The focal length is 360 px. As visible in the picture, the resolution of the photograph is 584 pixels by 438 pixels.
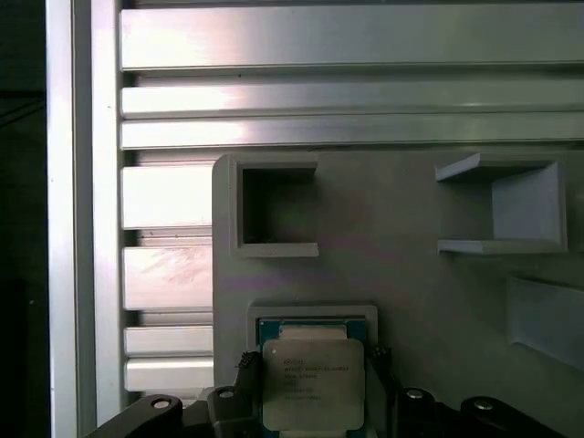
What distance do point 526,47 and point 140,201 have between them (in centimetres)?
21.0

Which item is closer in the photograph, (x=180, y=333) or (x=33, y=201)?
(x=180, y=333)

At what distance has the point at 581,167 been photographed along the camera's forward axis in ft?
0.577

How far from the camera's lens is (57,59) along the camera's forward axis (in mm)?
179

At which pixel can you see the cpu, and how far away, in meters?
(313,384), 0.150 meters

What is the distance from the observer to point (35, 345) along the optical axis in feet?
3.305

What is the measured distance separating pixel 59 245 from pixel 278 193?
4.42 inches

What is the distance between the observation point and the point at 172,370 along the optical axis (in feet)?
0.584

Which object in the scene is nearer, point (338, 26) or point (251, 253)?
point (251, 253)

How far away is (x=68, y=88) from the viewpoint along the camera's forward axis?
17.9cm

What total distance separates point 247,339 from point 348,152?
0.099 meters

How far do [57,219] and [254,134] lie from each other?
10.7 cm

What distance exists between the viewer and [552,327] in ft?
0.484

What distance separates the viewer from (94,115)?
0.180m

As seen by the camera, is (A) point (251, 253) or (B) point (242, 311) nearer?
(A) point (251, 253)

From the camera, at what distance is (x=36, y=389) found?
100.5 centimetres

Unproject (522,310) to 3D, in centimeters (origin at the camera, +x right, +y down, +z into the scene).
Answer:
(10.7, 4.0, 16.6)

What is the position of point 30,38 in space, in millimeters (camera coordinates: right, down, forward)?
(-751, -535, 1032)
